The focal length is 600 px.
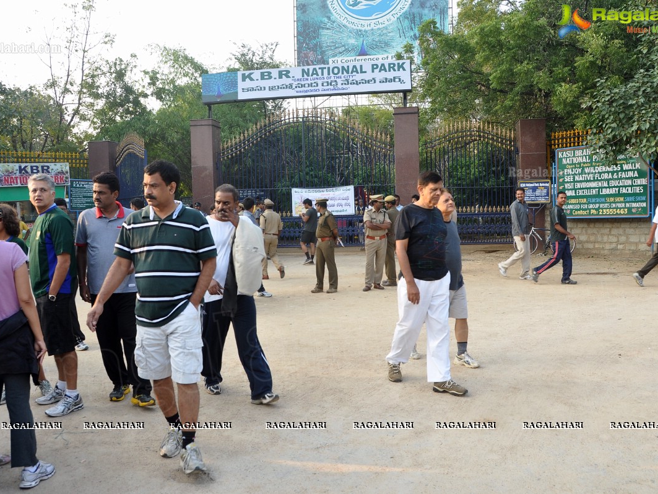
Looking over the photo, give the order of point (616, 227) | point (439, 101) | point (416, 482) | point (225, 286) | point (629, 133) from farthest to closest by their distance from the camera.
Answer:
point (439, 101) → point (616, 227) → point (629, 133) → point (225, 286) → point (416, 482)

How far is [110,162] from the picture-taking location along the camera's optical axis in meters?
17.8

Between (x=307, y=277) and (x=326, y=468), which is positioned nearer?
(x=326, y=468)

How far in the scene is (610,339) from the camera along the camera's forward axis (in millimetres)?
6207

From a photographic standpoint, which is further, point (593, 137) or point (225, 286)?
point (593, 137)

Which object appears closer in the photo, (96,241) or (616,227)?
(96,241)

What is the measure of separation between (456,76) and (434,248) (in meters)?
13.2

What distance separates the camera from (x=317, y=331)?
7.05m

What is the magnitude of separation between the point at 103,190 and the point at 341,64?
1329 centimetres

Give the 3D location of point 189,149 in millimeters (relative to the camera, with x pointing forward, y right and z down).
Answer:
(25221, -5830, -4077)

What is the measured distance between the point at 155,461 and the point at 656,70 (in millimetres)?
11389

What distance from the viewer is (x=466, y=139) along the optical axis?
1551cm

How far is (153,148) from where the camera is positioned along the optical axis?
81.3ft

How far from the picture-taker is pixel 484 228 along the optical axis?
50.0 ft

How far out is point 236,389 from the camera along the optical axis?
496 cm

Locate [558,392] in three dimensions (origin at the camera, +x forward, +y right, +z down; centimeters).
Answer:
(462, 176, 112)

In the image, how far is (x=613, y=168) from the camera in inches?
515

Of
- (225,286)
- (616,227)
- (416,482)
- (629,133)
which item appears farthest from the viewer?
(616,227)

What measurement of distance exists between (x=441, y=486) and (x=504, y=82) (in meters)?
14.0

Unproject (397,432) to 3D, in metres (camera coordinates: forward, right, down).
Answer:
(3.97, 0.45, 1.22)

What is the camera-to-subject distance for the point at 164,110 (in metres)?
24.7

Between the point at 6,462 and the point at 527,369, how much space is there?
13.2ft

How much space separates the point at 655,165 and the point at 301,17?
62.7 ft
